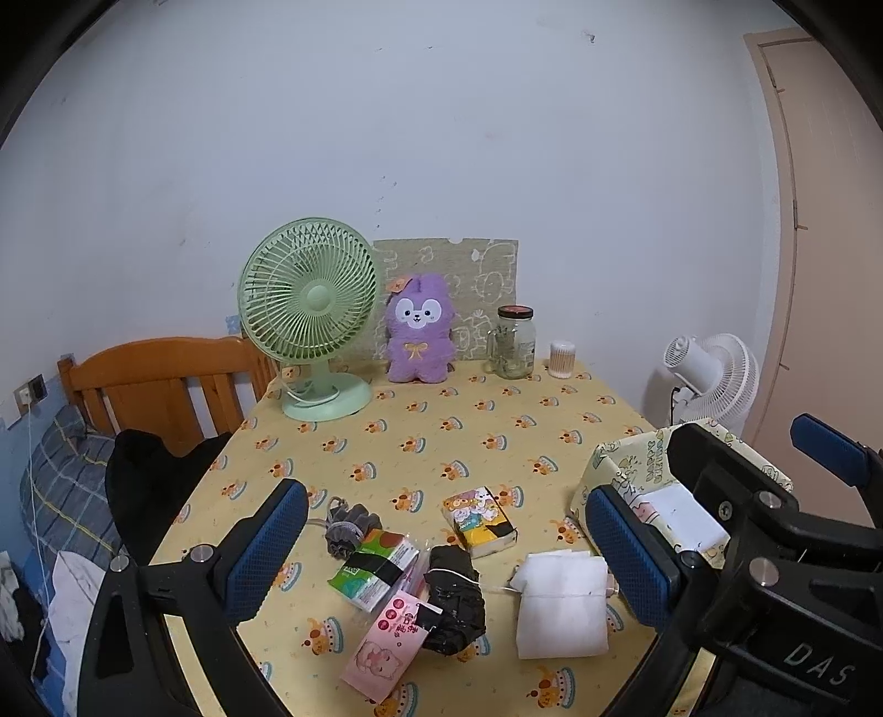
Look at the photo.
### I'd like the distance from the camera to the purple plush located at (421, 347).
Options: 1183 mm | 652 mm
652 mm

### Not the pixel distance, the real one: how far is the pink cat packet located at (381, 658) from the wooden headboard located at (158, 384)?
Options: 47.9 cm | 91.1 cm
91.1 cm

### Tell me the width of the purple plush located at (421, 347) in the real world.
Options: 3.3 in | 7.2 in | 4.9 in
4.9 in

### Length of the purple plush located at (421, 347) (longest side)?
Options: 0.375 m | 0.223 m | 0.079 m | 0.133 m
0.223 m

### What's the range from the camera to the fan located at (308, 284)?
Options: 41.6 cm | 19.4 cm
41.6 cm

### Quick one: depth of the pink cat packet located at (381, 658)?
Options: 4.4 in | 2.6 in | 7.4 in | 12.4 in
7.4 in

